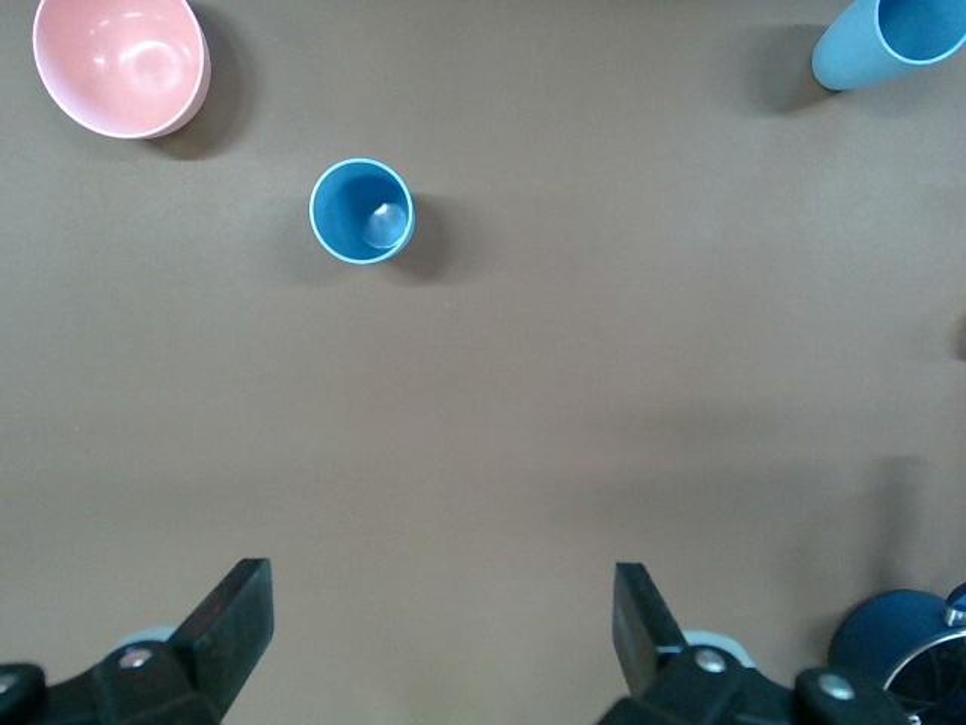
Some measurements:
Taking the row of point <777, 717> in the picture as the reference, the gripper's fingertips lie above it.
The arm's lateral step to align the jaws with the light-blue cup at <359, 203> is 99 mm left.
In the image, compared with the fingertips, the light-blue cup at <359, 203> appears higher.
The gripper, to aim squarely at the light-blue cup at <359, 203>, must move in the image up.
